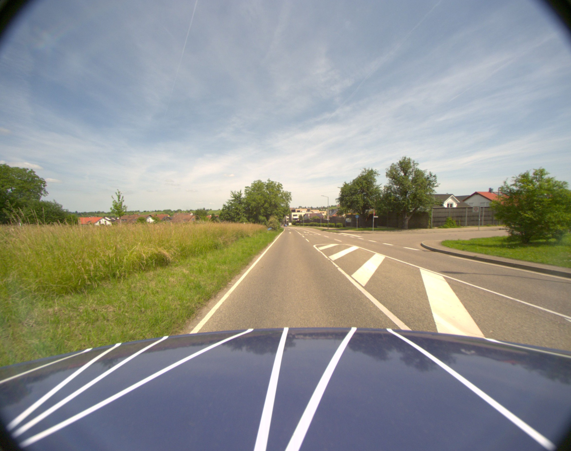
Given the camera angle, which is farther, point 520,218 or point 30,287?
point 520,218

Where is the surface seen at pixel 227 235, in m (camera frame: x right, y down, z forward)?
(-3.64, 0.50, 12.28)

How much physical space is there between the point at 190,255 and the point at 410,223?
37118 mm

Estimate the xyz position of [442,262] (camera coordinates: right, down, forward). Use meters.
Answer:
(6.76, 1.52, 8.69)

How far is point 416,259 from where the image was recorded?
31.6 feet

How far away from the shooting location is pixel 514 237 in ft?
39.6

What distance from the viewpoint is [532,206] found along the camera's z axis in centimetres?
1093

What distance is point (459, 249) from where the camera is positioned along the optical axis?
1191cm

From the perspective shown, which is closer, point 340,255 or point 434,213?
point 340,255

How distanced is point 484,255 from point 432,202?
23.2 m

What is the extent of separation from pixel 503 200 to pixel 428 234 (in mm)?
14978

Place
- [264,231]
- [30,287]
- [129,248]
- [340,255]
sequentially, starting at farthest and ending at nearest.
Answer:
[264,231] > [340,255] > [129,248] > [30,287]

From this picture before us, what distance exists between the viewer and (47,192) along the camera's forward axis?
49727 mm

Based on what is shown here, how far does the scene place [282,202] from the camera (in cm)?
4727

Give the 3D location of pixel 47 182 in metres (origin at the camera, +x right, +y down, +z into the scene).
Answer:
(-58.66, -11.17, 49.08)

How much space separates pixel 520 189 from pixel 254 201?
131 feet

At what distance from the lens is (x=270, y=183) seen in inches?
1909

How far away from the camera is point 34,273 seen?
2.99 meters

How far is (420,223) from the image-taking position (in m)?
32.8

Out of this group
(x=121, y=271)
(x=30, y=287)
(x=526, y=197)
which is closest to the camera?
(x=30, y=287)

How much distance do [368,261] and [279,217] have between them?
3683 centimetres

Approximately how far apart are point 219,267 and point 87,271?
141 inches
